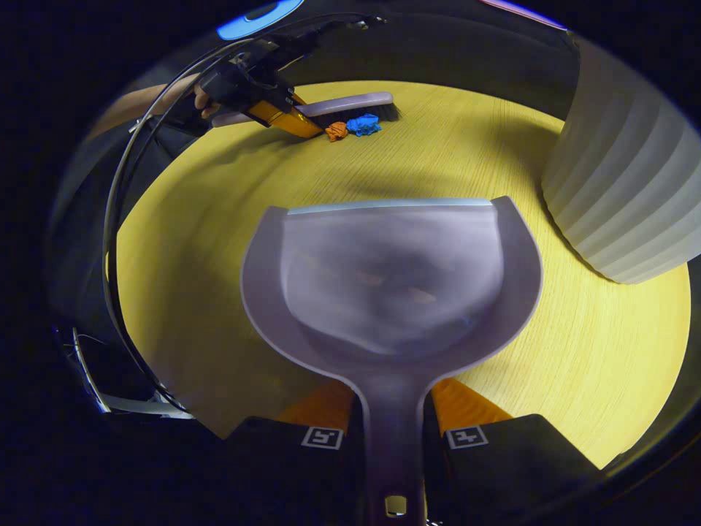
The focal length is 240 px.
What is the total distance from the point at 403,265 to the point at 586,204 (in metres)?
0.16

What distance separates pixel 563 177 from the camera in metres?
0.12

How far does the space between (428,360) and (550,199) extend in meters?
0.20

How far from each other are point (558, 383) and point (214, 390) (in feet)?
0.98

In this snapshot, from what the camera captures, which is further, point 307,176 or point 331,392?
point 307,176

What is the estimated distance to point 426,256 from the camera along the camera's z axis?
0.527ft

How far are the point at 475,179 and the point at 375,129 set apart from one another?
15.9 cm

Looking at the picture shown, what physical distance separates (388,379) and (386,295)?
65 millimetres

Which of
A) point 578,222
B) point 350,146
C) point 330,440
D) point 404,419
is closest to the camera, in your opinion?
point 330,440

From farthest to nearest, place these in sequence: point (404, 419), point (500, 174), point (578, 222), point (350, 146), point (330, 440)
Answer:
point (350, 146), point (500, 174), point (578, 222), point (404, 419), point (330, 440)

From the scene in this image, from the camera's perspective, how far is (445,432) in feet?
0.19

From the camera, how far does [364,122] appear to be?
0.834ft

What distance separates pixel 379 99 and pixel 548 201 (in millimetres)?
250

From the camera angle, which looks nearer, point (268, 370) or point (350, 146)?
point (268, 370)

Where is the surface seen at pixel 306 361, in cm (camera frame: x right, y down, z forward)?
(-2.6, 5.9, 11.5)

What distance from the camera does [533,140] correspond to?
0.714ft

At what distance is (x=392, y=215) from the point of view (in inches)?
7.02

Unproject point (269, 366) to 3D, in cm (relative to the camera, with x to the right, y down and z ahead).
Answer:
(-6.9, 9.2, 16.5)

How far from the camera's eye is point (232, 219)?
0.829 ft

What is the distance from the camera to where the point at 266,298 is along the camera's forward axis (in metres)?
0.15

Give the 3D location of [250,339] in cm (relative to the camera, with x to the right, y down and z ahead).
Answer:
(-8.8, 7.2, 17.9)

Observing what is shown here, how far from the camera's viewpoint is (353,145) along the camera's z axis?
0.874ft

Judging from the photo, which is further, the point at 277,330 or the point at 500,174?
the point at 500,174
